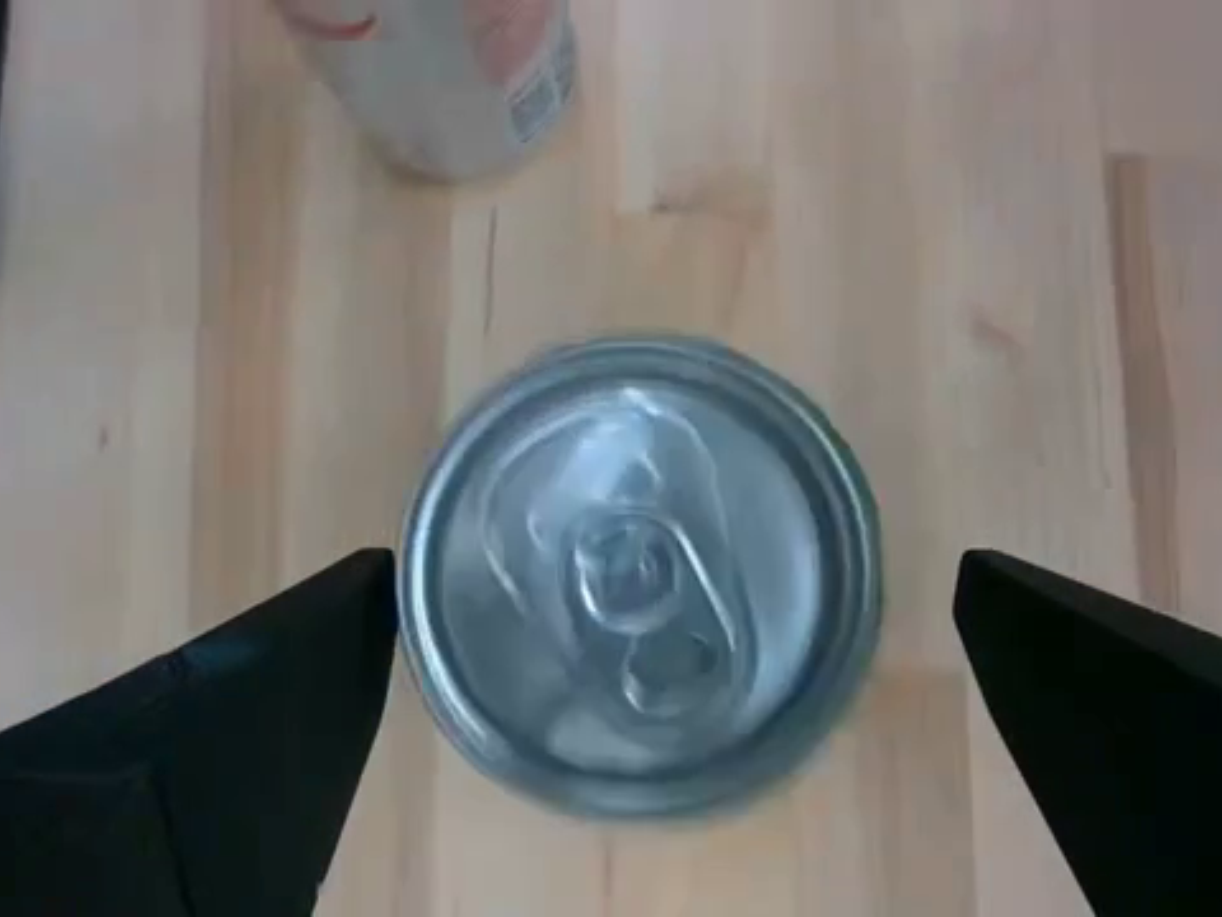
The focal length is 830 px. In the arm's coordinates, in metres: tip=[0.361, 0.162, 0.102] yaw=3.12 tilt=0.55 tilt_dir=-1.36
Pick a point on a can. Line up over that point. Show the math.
Can: at (640, 546)
Going straight down, the gripper lands at: (701, 591)
Gap right in the picture ≈ -0.007 m
Gap up in the picture ≈ 0.006 m
Picture right, in the arm's axes = (cos(yaw), sin(yaw)) = (cos(3.12), sin(3.12)) = (-1.000, 0.022)
Picture up, in the arm's axes = (-sin(yaw), cos(yaw)) = (-0.022, -1.000)
Move = gap right * picture right + gap up * picture up = -0.007 * (-1.000, 0.022) + 0.006 * (-0.022, -1.000) = (0.007, -0.006) m
Target = tip + move = (0.361, 0.162) + (0.007, -0.006) = (0.368, 0.156) m
Distance to move = sqrt(0.007^2 + (-0.006)^2) = 0.009 m
Lined up before moving (within 0.02 m)? 0.009 < 0.02, so yes
